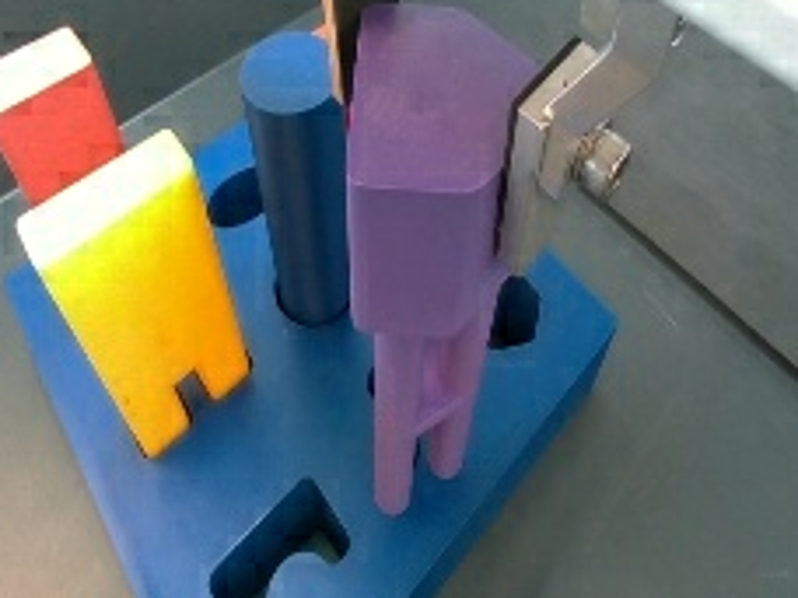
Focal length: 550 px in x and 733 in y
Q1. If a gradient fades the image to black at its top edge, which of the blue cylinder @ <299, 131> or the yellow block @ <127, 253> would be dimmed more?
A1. the blue cylinder

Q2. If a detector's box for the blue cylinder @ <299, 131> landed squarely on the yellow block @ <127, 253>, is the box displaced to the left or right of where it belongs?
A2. left

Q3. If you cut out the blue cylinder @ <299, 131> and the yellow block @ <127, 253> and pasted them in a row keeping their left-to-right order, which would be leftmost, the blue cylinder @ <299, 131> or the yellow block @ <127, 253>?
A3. the yellow block

